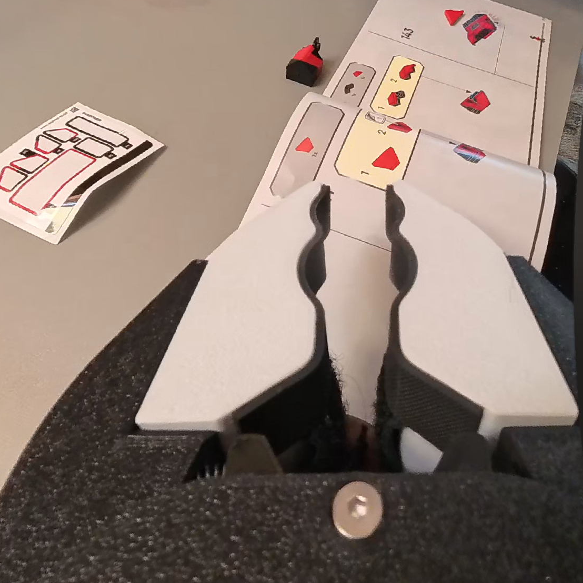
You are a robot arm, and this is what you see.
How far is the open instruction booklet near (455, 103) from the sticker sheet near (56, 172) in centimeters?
20.6 cm
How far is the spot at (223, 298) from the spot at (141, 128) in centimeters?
15.9 cm
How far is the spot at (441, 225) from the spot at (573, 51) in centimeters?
27.0 cm
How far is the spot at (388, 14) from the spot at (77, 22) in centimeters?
19.1 cm
